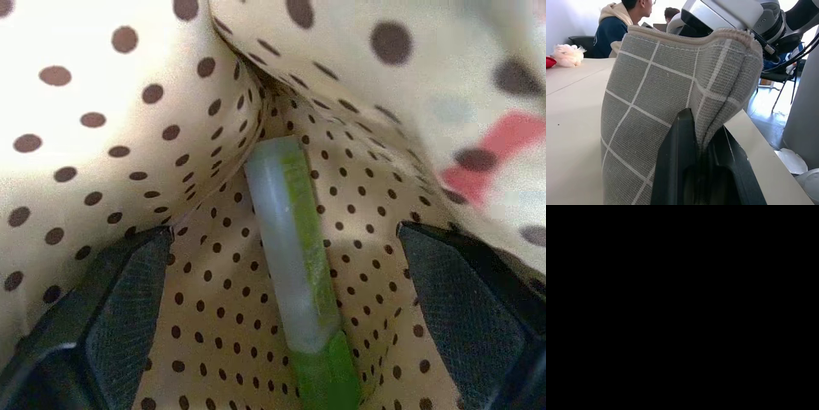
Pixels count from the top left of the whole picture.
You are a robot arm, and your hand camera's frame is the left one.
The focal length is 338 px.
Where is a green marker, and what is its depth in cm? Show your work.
Location: (290, 248)
Edges: (273, 283), (329, 270)
Size in the image = √((329 - 273)² + (283 - 270)²) = 57 px
Actual size ≈ 2.3 cm
Distance from the camera = focal length × actual size / size in the image = 338 × 2.3 / 57 = 13.6 cm
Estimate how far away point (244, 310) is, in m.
0.14
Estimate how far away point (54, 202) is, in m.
0.07
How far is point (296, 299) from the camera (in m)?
0.13
